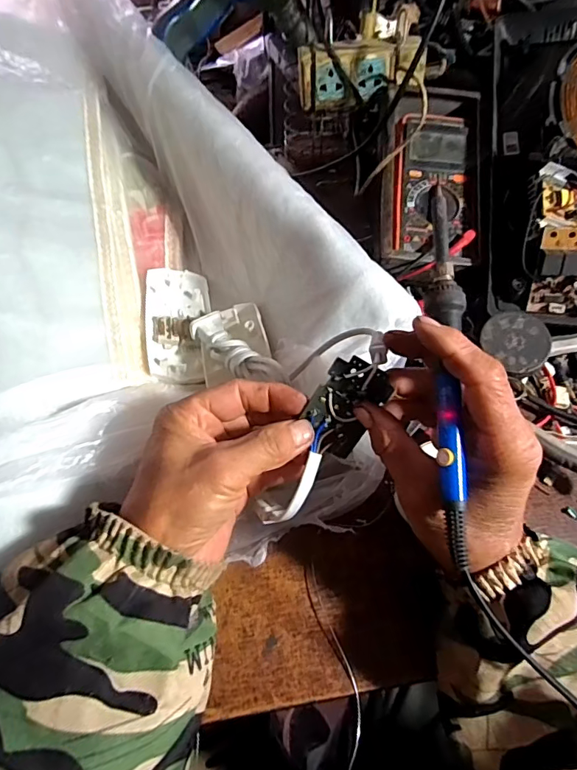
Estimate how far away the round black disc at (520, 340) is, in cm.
40.4
